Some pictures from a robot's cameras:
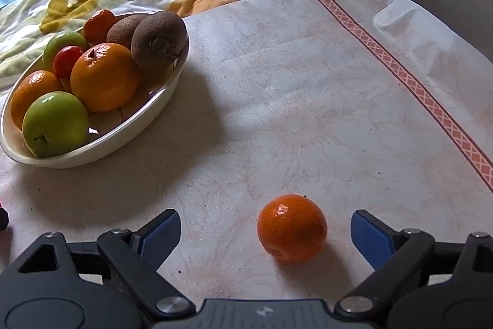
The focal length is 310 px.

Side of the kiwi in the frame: left.
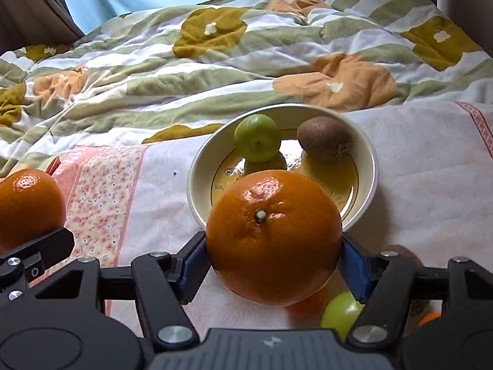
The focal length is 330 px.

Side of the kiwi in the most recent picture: right.
